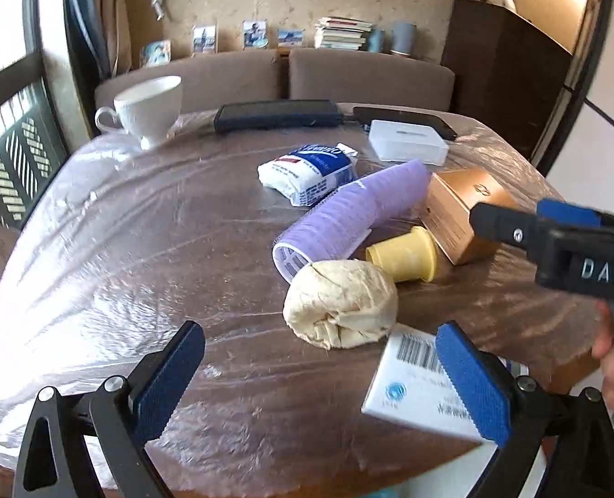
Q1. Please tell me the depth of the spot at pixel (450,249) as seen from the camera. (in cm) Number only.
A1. 18.1

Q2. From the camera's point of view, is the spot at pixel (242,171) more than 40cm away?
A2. No.

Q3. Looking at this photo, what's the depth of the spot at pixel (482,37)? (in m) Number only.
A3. 0.946

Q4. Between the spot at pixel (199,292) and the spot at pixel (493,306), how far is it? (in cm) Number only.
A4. 19.5

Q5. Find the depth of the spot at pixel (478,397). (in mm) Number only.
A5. 66

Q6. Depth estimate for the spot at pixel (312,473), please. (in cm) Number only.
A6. 10.0

